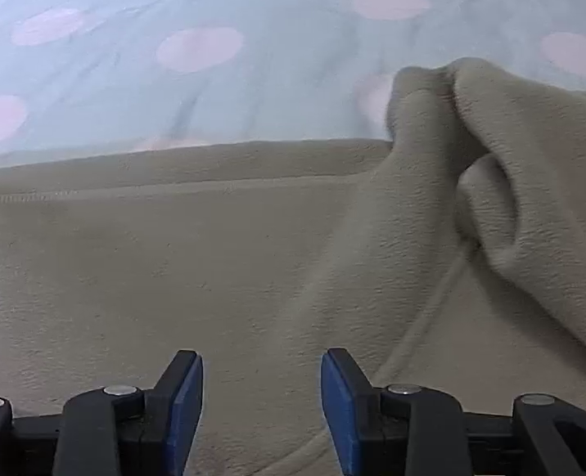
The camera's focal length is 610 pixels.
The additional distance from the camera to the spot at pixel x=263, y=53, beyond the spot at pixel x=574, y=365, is 21 cm.
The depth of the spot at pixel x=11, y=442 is 9 cm.
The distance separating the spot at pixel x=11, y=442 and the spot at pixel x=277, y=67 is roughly 42 cm.
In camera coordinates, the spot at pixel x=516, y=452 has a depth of 9 cm.
